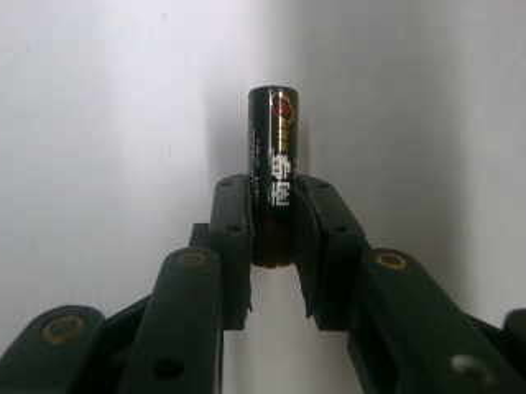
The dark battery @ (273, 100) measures 0.4 in across.
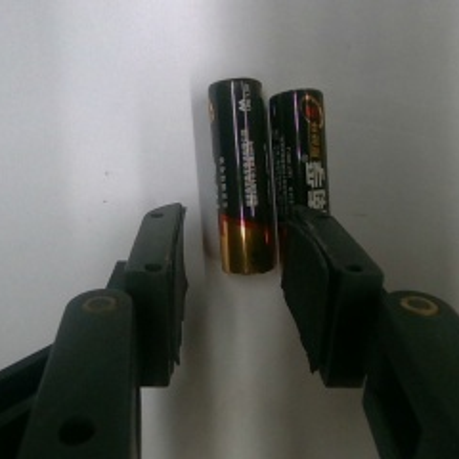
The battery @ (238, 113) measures 0.5 in across.
